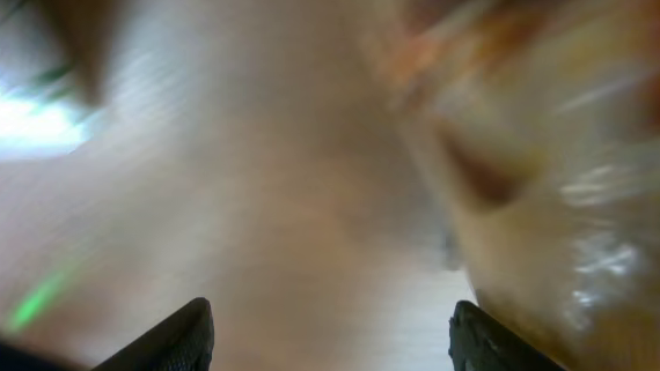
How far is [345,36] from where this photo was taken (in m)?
0.08

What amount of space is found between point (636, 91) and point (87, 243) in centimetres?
18.3

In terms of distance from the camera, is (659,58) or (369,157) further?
(369,157)

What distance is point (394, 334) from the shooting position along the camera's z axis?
5.18 inches

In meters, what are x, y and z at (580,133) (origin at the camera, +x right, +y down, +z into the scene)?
(0.049, -0.010, 0.073)

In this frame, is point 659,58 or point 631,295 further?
point 631,295

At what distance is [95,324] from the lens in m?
0.20

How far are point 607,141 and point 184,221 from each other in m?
0.12

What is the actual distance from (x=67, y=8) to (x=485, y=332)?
12.1 centimetres

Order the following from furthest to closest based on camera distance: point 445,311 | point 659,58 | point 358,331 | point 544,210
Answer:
point 358,331 > point 445,311 > point 544,210 > point 659,58

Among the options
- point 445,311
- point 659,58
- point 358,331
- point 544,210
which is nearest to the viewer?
point 659,58

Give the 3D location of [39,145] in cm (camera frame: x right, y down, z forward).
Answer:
(-9.7, -1.4, 12.5)

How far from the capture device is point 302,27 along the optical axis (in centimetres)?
7.7

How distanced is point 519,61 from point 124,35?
0.291ft

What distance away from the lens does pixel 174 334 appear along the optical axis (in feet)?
0.24

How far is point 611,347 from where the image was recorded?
102 mm

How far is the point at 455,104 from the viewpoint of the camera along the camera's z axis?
0.08 meters

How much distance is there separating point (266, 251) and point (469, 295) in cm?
6.4

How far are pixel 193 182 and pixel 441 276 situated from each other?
79 mm

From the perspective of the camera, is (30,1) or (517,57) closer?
(517,57)

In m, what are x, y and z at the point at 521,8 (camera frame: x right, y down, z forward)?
(0.033, -0.031, 0.064)

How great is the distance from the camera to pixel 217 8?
8.0 cm

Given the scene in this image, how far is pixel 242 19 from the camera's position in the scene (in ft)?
0.26
